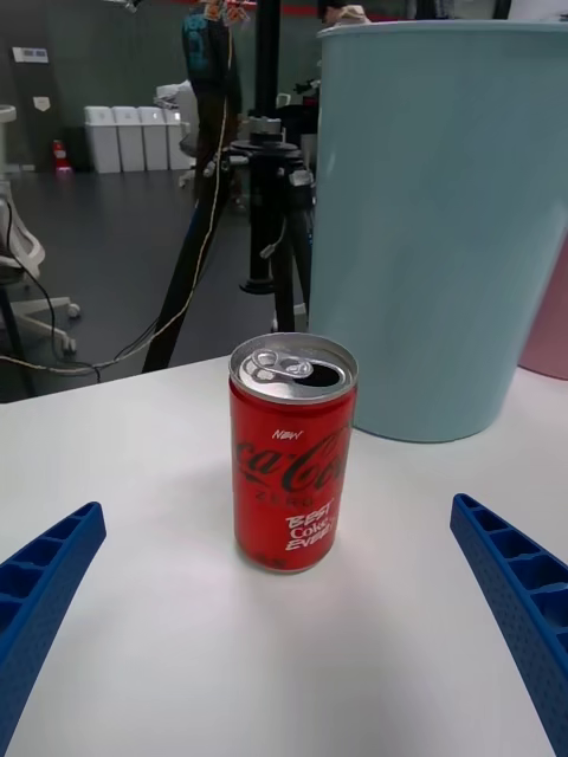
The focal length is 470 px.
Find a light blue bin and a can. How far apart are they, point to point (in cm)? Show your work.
Light blue bin: at (444, 226), depth ≈ 22.7 cm
Can: at (292, 452), depth ≈ 17.7 cm
Difference across the image ≈ 12.8 cm
Depth difference = 22.7 − 17.7 = 5.0 cm
Distance = √(difference across the image² + depth difference²) = √(12.8² + 5.0²) = 13.7 cm
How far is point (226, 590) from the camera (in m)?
0.210
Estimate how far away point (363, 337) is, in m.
0.280
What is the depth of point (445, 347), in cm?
26.5
